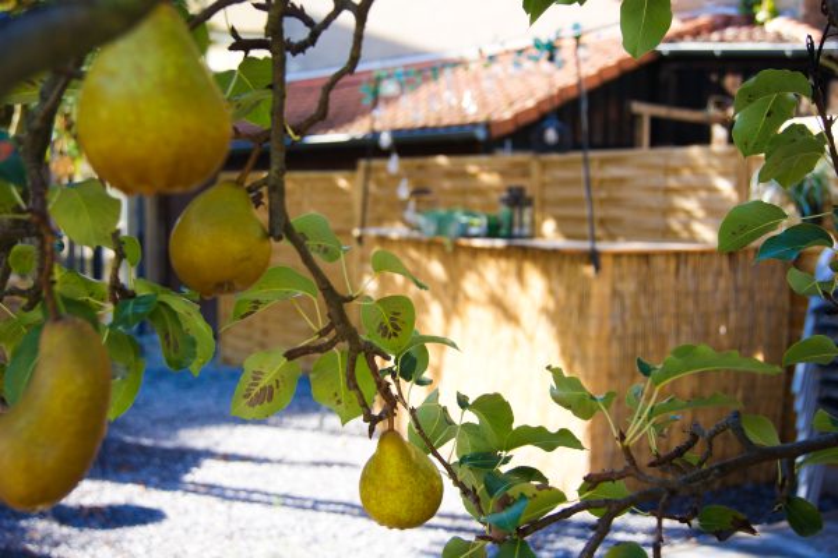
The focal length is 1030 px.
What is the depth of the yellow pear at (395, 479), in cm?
93.6
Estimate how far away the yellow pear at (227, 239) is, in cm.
69.2
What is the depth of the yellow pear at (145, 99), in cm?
50.7
